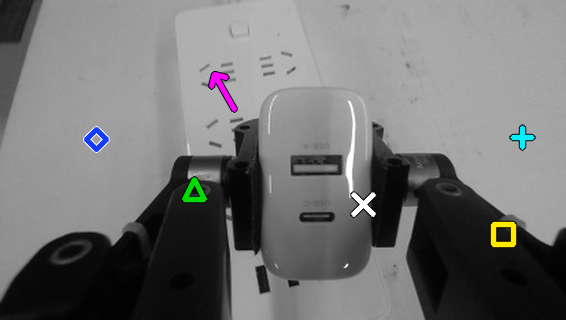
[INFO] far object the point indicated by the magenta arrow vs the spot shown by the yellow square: the point indicated by the magenta arrow
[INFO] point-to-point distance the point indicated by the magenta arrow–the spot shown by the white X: 5.3 inches
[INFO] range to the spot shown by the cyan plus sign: 8.2 inches
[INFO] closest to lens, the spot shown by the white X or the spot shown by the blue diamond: the spot shown by the white X
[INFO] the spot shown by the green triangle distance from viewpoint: 3.1 inches
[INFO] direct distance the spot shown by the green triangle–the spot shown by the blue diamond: 6.4 inches
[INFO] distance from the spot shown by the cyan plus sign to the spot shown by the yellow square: 7.7 inches
